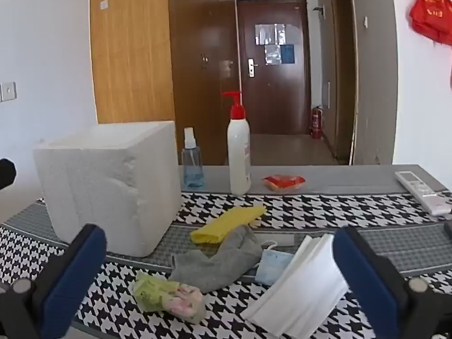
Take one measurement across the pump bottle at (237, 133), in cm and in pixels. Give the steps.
Physical size ≈ 19.6 cm
Edges: (234, 91), (242, 193)
Apparent size = sqrt((242 - 234)^2 + (193 - 91)^2) = 102 px
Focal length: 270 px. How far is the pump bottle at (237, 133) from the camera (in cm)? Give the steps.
Depth = focal length * physical size / apparent size = 270 * 19.6 / 102 = 51.9 cm
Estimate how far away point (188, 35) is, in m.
1.777
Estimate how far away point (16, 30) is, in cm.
98.0
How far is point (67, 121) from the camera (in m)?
1.428
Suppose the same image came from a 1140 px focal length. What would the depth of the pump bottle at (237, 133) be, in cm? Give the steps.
Depth = focal length * physical size / apparent size = 1140 * 19.6 / 102 = 219.1 cm
